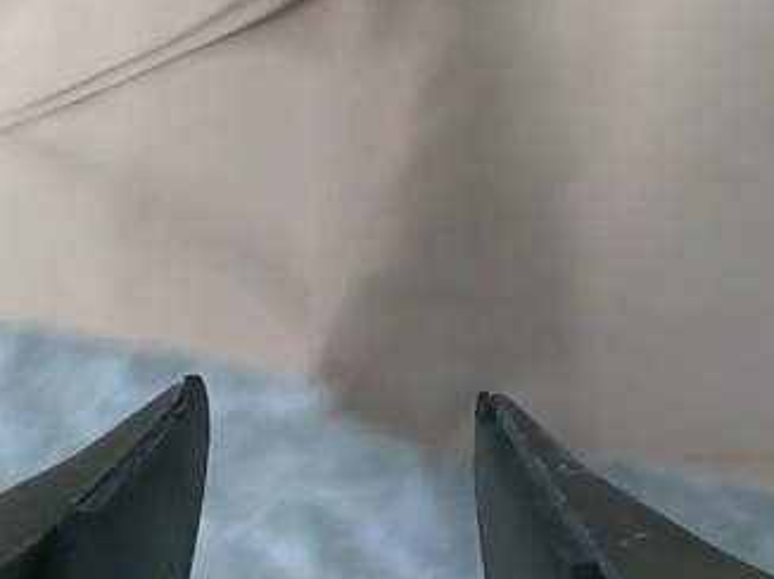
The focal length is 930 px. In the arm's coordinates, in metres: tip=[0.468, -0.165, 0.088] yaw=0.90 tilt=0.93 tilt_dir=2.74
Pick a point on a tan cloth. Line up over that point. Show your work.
Tan cloth: pixel (661, 84)
Going straight down, the gripper lands at: (460, 378)
Error right in the image ≈ 0.045 m
Error up in the image ≈ 0.067 m
Image right, in the arm's axes = (cos(yaw), sin(yaw)) = (cos(0.90), sin(0.90)) = (0.622, 0.783)
Image up, in the arm's axes = (-sin(yaw), cos(yaw)) = (-0.783, 0.622)
Move = error right · image right + error up · image up = 0.045 · (0.622, 0.783) + 0.067 · (-0.783, 0.622) = (-0.024, 0.077) m
New position = tip + move = (0.468, -0.165) + (-0.024, 0.077) = (0.444, -0.088) m
Distance to move = √((-0.024)² + 0.077²) = 0.081 m
Lined up to begin with (within 0.02 m)? 0.081 ≥ 0.02, so no
